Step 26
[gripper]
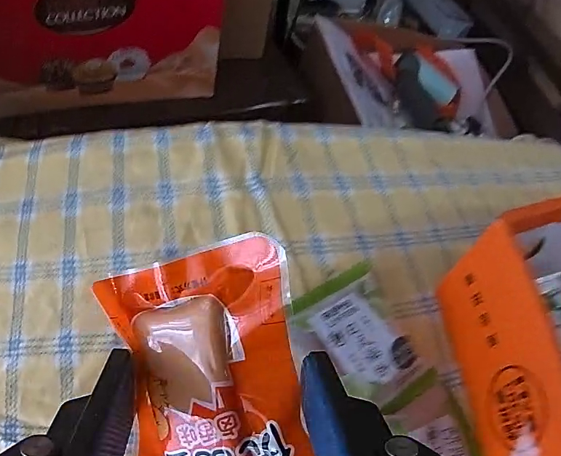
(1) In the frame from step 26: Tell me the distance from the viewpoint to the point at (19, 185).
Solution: Around 25.3 centimeters.
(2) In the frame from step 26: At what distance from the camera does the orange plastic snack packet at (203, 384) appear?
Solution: The depth is 10.9 centimeters.
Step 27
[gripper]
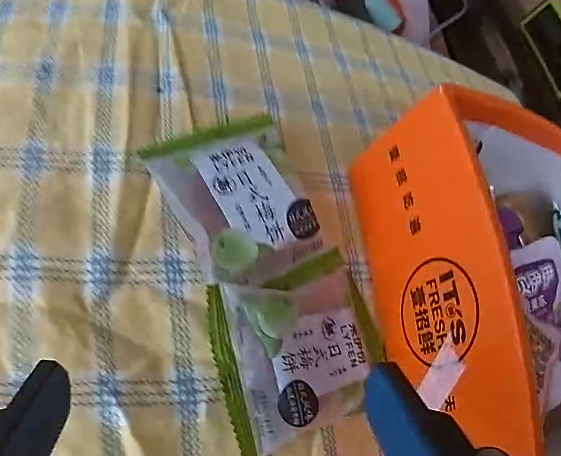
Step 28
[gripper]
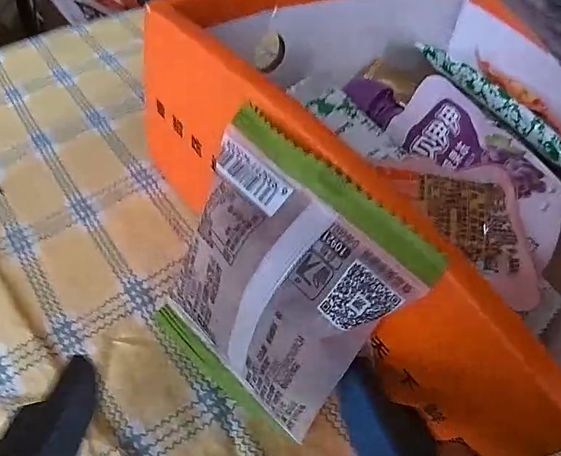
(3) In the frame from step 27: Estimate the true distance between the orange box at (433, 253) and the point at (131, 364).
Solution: Close to 12.4 centimeters.
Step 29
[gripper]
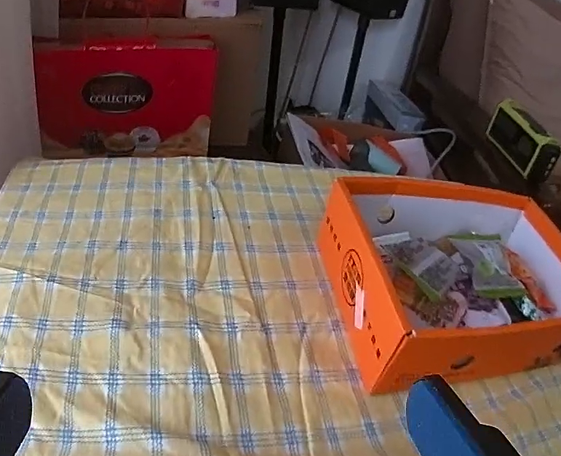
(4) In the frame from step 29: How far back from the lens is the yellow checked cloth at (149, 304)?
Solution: The depth is 33.8 centimeters.
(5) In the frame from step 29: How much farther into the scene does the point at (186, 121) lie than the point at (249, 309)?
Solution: Approximately 39.7 centimeters.
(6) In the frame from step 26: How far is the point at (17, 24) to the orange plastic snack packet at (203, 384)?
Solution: Around 49.1 centimeters, point to point.
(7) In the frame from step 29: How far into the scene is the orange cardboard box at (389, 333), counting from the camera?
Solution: It's about 28.3 centimeters away.
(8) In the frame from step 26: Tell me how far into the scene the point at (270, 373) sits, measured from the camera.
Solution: Depth: 11.1 centimeters.
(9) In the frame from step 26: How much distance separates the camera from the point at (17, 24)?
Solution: Somewhere near 41.0 centimeters.
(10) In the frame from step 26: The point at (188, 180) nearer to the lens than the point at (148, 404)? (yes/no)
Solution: no
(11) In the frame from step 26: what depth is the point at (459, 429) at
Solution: Around 21.0 centimeters.
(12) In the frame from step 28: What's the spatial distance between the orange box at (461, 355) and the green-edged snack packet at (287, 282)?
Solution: Approximately 4.3 centimeters.
